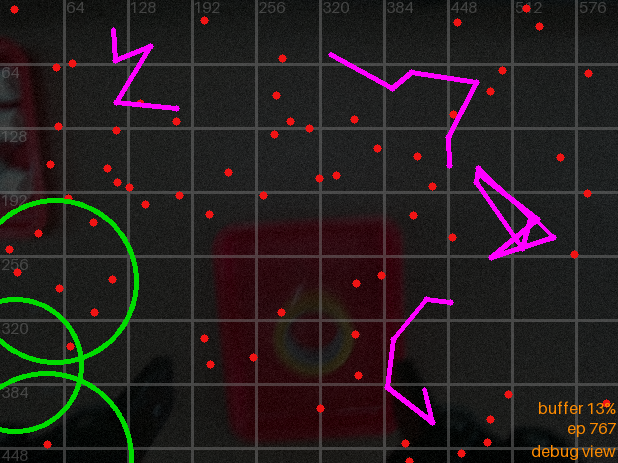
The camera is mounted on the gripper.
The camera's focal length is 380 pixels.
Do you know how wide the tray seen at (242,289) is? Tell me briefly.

Roughly 27.2 centimetres.

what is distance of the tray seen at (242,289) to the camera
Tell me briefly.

The camera is 56.2 centimetres from the tray seen at (242,289).

